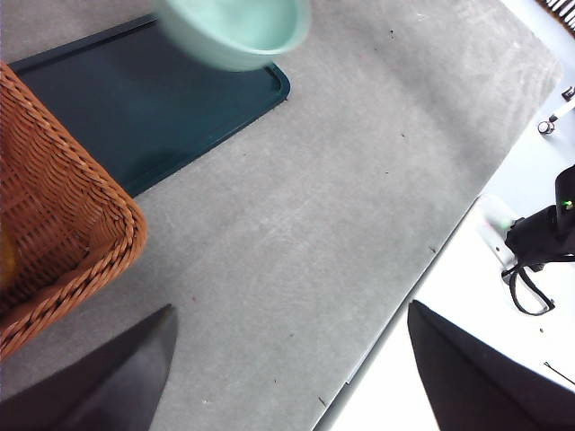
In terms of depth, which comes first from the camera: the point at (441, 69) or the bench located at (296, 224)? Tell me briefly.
The nearer one is the bench located at (296, 224).
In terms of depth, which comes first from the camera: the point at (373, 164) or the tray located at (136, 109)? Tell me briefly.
The nearer one is the tray located at (136, 109).
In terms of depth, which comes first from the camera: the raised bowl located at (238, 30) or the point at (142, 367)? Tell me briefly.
The nearer one is the point at (142, 367).
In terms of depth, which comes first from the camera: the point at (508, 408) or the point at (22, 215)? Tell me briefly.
The nearer one is the point at (508, 408).
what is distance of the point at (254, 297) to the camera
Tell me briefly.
0.367 metres or so.
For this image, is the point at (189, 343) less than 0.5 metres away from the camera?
Yes.
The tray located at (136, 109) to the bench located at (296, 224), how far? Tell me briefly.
They're about 0.194 metres apart.
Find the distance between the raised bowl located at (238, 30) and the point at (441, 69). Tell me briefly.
Estimated: 0.380 metres.
